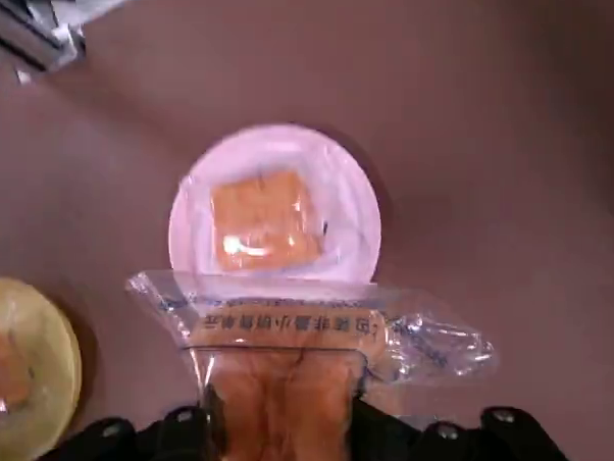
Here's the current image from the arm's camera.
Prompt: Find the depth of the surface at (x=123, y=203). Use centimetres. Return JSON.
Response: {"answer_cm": 37.7}

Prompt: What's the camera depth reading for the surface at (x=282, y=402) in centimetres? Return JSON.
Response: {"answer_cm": 11.7}

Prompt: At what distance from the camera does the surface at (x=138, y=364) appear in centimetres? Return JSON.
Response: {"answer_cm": 35.3}

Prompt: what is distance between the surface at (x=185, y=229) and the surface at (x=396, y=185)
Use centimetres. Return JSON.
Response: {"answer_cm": 18.9}

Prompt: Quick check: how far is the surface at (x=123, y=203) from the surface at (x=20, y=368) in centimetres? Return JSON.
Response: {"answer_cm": 18.5}

